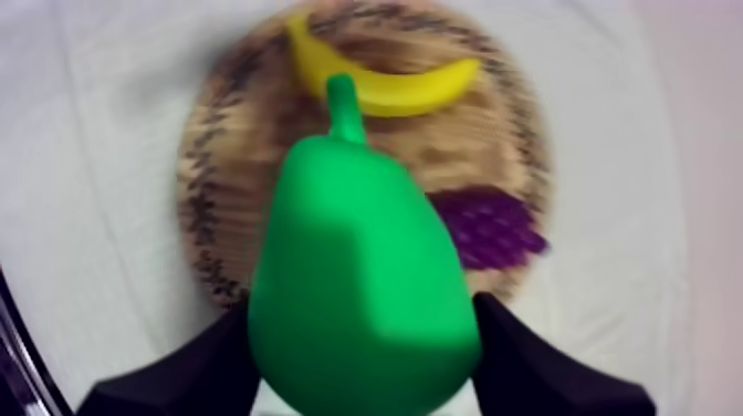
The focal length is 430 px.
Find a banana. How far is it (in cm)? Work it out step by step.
Location: (387, 82)
Edges: (293, 52), (458, 97)
Span in pixels = sqrt((458 - 293)^2 + (97 - 52)^2) = 171 px
True span: about 12.3 cm
Distance from the camera = focal length * true span / span in pixels = 430 * 12.3 / 171 = 30.9 cm
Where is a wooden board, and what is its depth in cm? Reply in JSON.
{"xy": [205, 210], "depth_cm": 29.2}
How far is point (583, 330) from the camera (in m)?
0.403
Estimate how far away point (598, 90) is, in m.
0.376
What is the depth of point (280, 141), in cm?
30.5
